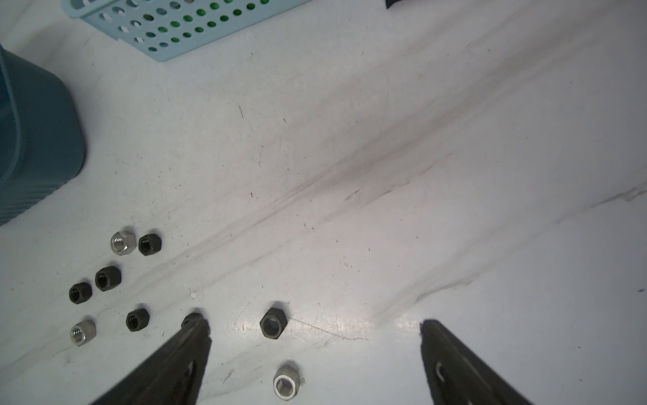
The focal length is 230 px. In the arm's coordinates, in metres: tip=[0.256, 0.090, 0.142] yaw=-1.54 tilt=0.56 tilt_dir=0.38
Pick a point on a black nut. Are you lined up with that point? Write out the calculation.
Black nut: at (274, 324)
Spot straight below the gripper: (344, 266)
Offset right in the image ≈ -0.071 m
Offset up in the image ≈ -0.059 m
Image right, in the arm's axes = (cos(yaw), sin(yaw)) = (cos(-1.54), sin(-1.54)) = (0.031, -1.000)
Image up, in the arm's axes = (-sin(yaw), cos(yaw)) = (1.000, 0.031)
Move = offset right × image right + offset up × image up = -0.071 × (0.031, -1.000) + (-0.059) × (1.000, 0.031) = (-0.061, 0.069) m
Goal = tip + move = (0.256, 0.090) + (-0.061, 0.069) = (0.195, 0.159) m
Distance to move = √((-0.061)² + 0.069²) = 0.092 m
Lined up (within 0.02 m)? 0.092 ≥ 0.02, so no
